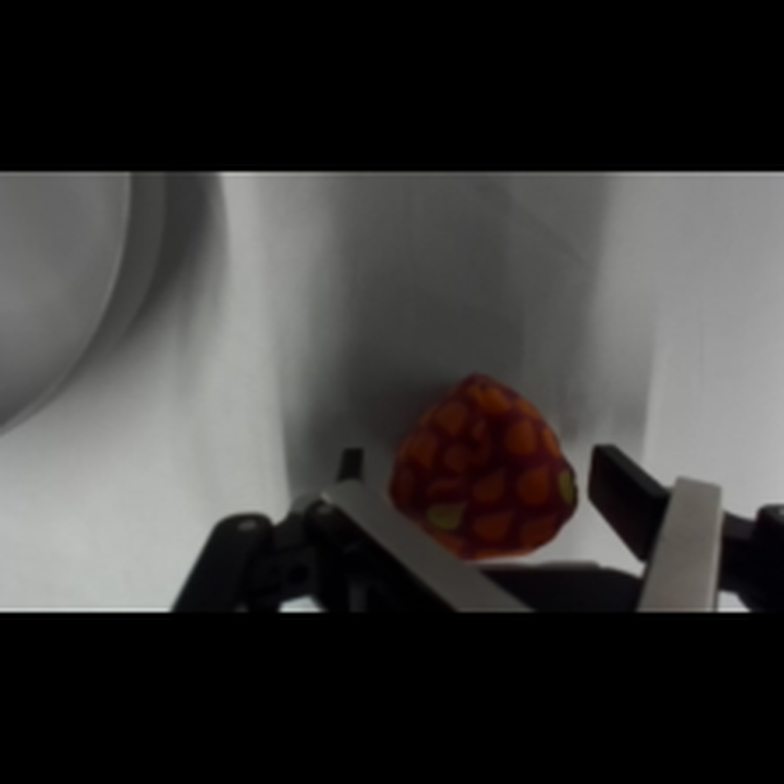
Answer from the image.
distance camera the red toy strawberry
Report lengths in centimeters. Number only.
13.5
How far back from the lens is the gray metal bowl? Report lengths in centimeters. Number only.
15.7
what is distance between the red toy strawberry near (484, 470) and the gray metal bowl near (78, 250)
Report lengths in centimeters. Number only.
16.7
